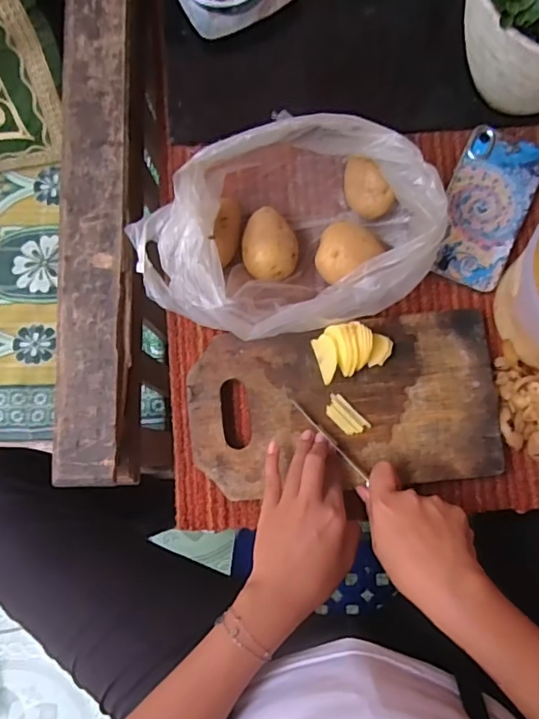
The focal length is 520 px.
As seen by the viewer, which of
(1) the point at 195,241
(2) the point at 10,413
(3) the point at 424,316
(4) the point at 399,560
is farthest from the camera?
(2) the point at 10,413

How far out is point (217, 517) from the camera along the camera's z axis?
0.463 metres

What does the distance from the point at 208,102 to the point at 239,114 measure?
0.112 ft

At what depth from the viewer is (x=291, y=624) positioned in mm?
357

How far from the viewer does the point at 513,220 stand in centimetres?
50.4

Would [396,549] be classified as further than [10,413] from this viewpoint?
No

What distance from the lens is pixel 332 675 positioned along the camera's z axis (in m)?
0.331

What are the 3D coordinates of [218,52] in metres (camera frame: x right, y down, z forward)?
(-0.051, -0.308, 0.566)

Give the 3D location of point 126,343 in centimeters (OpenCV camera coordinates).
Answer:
(-12.7, -1.2, 47.3)

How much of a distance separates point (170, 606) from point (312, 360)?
25.8 centimetres

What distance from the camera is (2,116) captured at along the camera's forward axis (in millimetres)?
716

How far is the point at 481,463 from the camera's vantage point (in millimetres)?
443

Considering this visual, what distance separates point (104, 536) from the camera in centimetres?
46.0

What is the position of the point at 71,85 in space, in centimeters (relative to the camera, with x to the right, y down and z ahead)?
(-18.1, -24.8, 51.5)

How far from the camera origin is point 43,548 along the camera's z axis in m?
0.460

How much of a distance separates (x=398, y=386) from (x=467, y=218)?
17.6 cm

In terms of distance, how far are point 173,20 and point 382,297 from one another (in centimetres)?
35.4

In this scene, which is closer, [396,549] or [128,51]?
[396,549]

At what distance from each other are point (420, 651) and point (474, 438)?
22.0 cm

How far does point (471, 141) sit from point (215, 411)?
14.09 inches

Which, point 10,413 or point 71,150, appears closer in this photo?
point 71,150

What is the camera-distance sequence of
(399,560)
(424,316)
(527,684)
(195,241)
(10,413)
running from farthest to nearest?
(10,413) → (424,316) → (195,241) → (399,560) → (527,684)

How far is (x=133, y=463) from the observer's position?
485mm
